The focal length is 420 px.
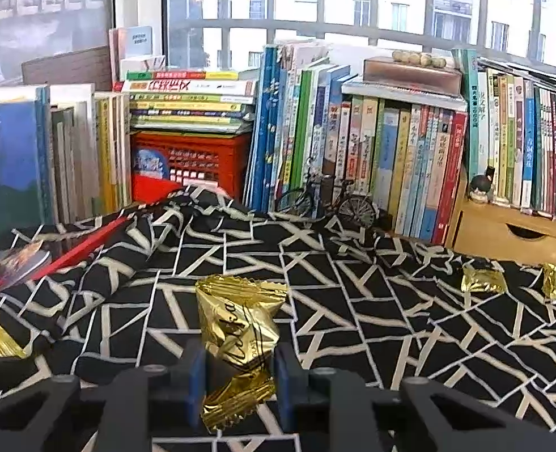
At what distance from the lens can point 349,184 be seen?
0.721 metres

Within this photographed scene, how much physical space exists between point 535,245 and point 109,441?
0.707 metres

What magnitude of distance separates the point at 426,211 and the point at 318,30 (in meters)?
0.490

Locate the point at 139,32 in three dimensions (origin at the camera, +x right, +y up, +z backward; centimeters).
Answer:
(-31.6, 46.3, -88.5)

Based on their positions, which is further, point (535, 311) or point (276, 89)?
point (276, 89)

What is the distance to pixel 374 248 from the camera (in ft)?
2.134

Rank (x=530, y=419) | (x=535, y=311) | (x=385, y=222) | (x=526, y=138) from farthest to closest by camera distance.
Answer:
(x=385, y=222) → (x=526, y=138) → (x=535, y=311) → (x=530, y=419)

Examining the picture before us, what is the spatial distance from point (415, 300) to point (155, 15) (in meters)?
0.863

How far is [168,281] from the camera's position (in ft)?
1.792

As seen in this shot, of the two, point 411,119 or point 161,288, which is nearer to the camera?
point 161,288

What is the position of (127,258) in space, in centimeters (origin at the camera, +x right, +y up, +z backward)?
(-19.6, -4.1, -52.9)

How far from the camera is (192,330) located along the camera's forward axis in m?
0.467

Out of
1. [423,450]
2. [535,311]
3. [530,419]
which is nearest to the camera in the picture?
[423,450]

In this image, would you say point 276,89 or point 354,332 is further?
point 276,89

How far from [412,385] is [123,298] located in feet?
1.588

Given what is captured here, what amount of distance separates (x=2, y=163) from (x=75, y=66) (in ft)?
1.264

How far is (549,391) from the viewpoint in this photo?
39.0 cm

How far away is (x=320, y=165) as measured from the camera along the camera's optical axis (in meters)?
0.721

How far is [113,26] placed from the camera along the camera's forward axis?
889 mm

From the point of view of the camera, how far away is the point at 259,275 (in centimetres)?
57.7

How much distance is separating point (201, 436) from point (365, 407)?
31.4 centimetres

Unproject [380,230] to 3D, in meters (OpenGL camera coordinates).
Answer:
(0.170, -0.006, -0.686)

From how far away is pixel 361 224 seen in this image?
0.702 meters
